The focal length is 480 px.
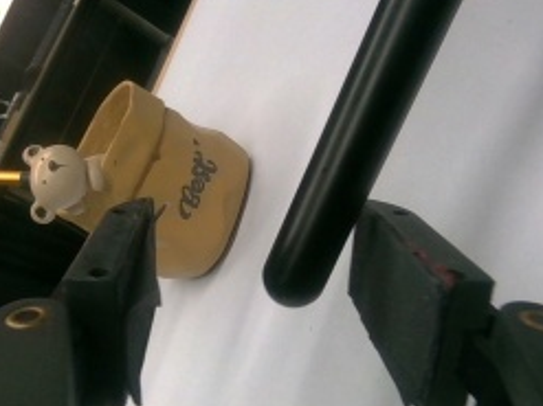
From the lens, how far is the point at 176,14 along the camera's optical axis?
1.958m

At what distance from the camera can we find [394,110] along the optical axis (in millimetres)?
83

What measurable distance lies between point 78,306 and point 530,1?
0.566 feet

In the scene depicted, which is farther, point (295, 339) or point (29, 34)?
point (29, 34)

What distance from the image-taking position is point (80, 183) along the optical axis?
7.71 inches

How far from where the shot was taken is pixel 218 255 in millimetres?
239

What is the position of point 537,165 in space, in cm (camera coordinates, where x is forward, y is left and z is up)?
(14.3, -7.3, 1.0)

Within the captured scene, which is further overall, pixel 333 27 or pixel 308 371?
pixel 333 27

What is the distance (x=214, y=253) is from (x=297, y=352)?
0.248 feet

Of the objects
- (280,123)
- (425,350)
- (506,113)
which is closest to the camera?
(425,350)

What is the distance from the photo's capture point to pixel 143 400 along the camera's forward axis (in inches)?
9.64

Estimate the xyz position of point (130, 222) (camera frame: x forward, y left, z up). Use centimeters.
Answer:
(9.3, 2.8, -0.4)

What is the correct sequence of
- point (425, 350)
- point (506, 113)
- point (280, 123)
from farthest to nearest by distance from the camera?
point (280, 123) > point (506, 113) > point (425, 350)

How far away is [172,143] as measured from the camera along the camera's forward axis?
224 mm

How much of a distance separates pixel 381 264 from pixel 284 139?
0.166 metres

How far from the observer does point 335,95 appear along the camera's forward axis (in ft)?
0.761

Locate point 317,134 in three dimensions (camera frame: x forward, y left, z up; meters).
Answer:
(0.228, -0.021, 0.032)

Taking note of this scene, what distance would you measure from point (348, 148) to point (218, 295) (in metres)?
0.164

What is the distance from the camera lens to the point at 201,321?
9.27 inches

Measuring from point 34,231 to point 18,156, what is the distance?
64.2 cm

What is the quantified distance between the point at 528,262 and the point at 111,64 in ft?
5.806

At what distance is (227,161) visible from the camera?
24.3cm

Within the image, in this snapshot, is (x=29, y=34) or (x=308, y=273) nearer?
(x=308, y=273)
